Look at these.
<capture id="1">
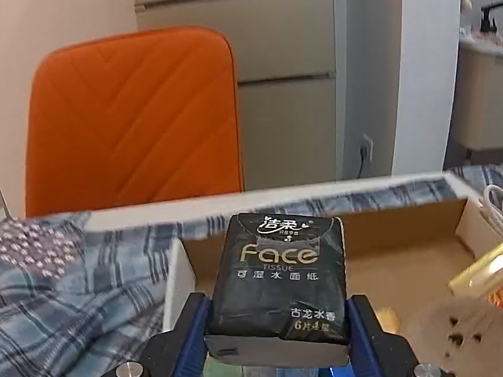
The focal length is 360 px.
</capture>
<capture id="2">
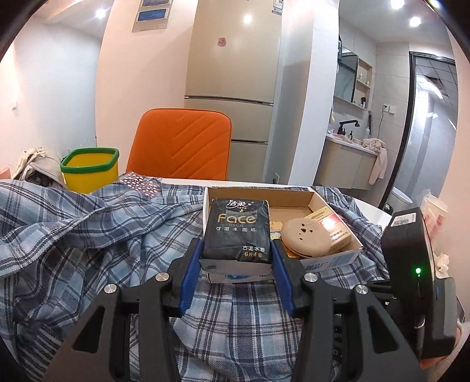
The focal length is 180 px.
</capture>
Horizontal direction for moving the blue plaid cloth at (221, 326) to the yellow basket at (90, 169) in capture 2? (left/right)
Left

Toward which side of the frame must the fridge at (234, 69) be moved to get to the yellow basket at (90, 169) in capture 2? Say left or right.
Left

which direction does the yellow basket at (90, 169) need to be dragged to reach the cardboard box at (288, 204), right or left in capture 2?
Right

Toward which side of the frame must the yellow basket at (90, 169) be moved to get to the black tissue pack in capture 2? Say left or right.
Right

